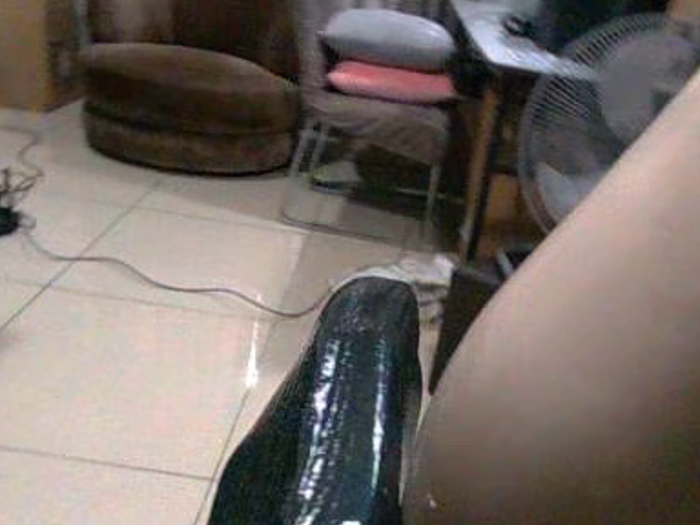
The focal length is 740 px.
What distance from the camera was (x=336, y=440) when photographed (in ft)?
0.201

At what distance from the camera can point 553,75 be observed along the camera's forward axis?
1.096 meters

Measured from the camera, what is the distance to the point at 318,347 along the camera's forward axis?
0.078 metres

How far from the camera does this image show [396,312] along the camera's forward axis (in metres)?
0.082
